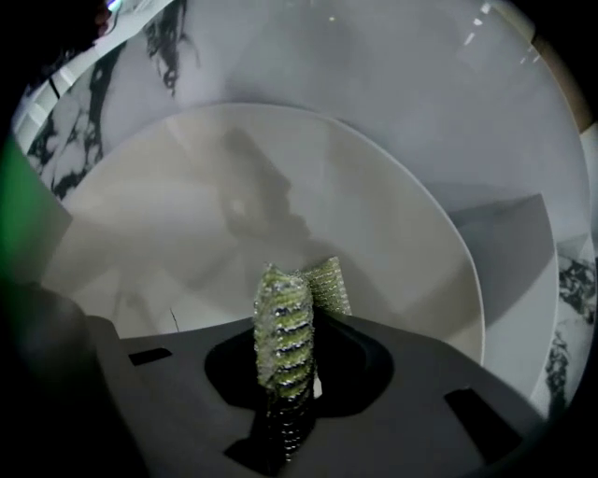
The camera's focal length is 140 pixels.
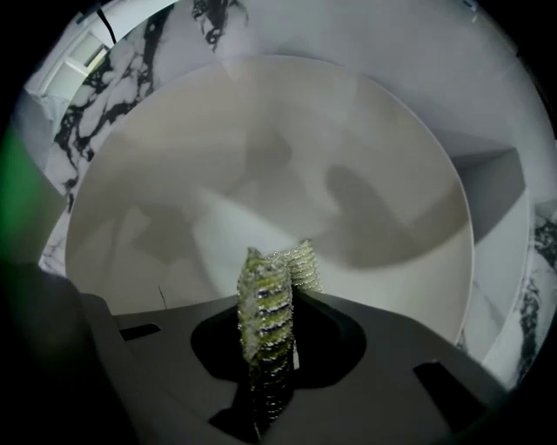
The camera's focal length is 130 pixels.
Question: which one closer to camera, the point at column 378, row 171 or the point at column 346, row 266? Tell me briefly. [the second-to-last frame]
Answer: Closer: the point at column 378, row 171

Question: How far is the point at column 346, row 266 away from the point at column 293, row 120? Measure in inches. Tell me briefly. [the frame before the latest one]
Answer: Looks like 4.2 in.

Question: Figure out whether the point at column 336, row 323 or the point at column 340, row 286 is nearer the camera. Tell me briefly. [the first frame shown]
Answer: The point at column 336, row 323 is in front.

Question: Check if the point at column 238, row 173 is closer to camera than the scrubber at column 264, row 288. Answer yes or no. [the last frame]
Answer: No

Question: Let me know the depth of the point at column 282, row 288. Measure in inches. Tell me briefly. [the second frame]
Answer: 2.9 in, roughly.

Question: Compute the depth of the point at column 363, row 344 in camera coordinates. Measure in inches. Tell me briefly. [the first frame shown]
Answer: Close to 2.3 in.

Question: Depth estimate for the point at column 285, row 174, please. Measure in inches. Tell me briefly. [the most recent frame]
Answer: Estimated at 4.8 in.

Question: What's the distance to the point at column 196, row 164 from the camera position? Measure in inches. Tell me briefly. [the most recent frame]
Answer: I'd say 4.6 in.

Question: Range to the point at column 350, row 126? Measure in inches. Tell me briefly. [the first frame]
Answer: Looks like 2.8 in.

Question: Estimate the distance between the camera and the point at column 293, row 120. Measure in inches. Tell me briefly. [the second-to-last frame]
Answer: It's about 2.9 in away.

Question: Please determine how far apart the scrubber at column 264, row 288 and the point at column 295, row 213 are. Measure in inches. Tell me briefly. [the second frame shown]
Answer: Looks like 3.1 in.

